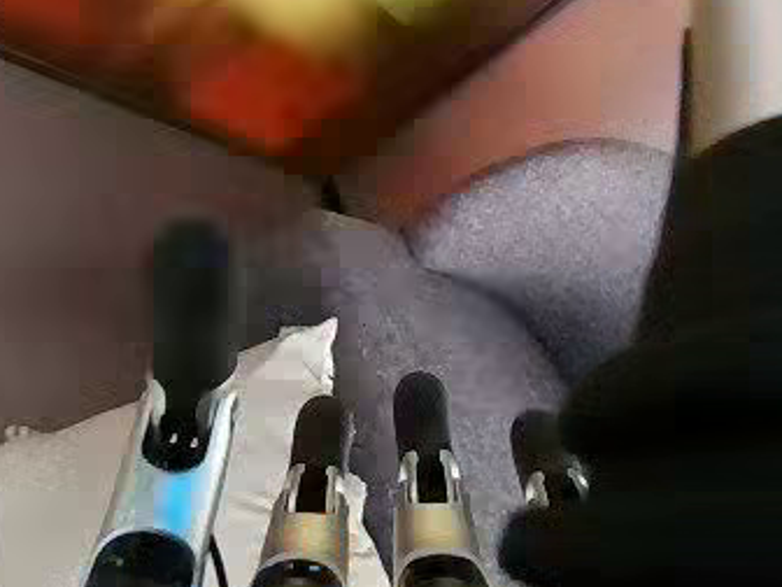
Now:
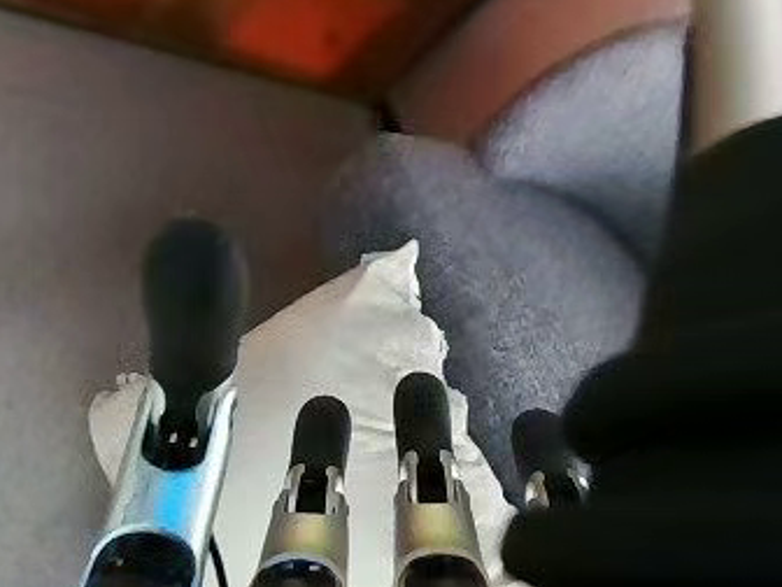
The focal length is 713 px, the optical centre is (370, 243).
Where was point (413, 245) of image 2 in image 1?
[332, 324]
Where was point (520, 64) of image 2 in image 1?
[464, 162]
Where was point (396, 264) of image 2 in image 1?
[313, 341]
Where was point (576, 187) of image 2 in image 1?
[500, 286]
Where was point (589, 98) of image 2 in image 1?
[520, 202]
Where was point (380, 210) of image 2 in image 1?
[305, 286]
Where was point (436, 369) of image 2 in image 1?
hidden
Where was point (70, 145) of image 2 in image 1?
[2, 183]
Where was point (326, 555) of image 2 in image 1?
on the gripper
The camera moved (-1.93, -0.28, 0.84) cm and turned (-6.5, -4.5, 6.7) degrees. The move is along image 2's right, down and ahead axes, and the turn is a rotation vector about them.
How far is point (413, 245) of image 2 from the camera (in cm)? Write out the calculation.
Match in image 1: (332, 324)
Lens distortion: small
Corrected for the turn = (332, 324) rotated by (6.5, 4.5, -6.7) degrees = (393, 243)
Shift in x = 393 - 413 = -20 px
Pixels from centre = 393 - 370 = 23 px
Depth = (focal length * move right - pixels from centre * move ahead) / shift = (713 * (-1.93) - 23 * 0.84) / (-20) = (-1376.09 - 19.32) / (-20) = -1395.41 / (-20) = 69.8 cm
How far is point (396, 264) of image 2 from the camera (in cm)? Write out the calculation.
Match in image 1: (313, 341)
Lens distortion: small
Corrected for the turn = (313, 341) rotated by (6.5, 4.5, -6.7) degrees = (376, 262)
Shift in x = 376 - 396 = -20 px
Pixels from centre = 376 - 370 = 6 px
Depth = (focal length * move right - pixels from centre * move ahead) / shift = (713 * (-1.93) - 6 * 0.84) / (-20) = (-1376.09 - 5.04) / (-20) = -1381.13 / (-20) = 69.1 cm
